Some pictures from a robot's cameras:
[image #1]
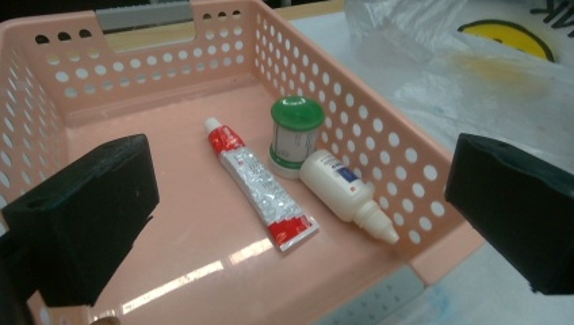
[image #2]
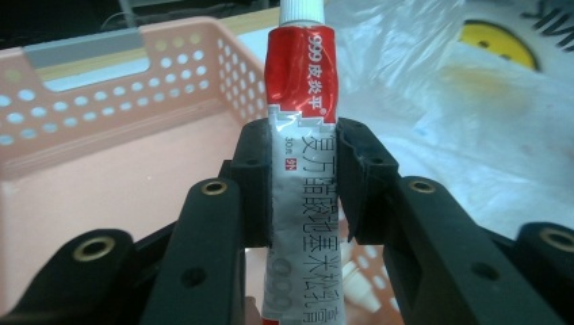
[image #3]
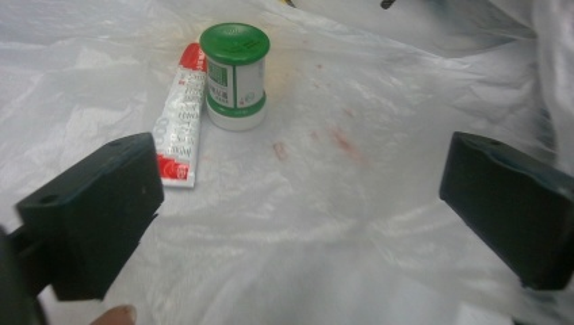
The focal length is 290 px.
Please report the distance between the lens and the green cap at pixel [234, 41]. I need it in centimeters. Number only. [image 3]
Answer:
16.4
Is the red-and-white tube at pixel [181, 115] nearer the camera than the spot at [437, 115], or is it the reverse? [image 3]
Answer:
red-and-white tube at pixel [181, 115]
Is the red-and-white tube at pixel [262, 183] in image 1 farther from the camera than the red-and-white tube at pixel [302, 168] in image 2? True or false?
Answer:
True
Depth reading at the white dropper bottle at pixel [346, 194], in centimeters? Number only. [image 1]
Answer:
20.0
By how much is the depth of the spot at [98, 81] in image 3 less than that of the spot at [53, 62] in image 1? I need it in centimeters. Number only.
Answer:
4.7
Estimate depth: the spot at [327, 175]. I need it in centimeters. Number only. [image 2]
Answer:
9.6
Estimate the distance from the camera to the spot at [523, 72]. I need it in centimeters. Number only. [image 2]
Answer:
36.2
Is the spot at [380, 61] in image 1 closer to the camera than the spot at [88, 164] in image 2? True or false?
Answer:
False
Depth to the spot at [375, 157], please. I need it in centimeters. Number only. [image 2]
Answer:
8.2
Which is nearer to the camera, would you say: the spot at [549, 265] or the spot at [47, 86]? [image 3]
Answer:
spot at [549, 265]
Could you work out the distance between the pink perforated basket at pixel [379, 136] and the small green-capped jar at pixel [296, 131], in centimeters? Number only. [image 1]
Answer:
5.7
